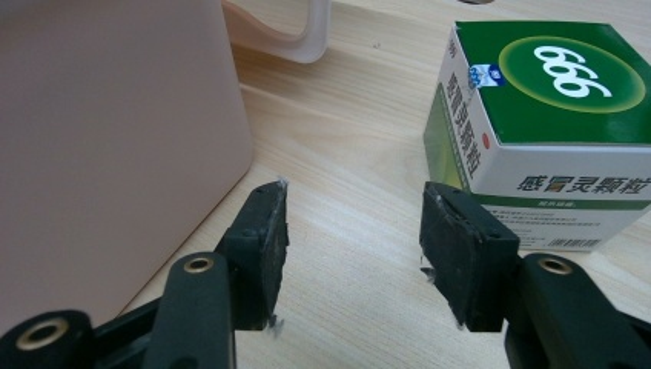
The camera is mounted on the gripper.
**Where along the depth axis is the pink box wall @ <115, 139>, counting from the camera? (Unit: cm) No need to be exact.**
About 12 cm.

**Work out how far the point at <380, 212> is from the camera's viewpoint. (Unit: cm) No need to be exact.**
About 19 cm.

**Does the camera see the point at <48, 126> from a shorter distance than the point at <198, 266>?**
No.

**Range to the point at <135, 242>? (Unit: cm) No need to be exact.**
About 14 cm.

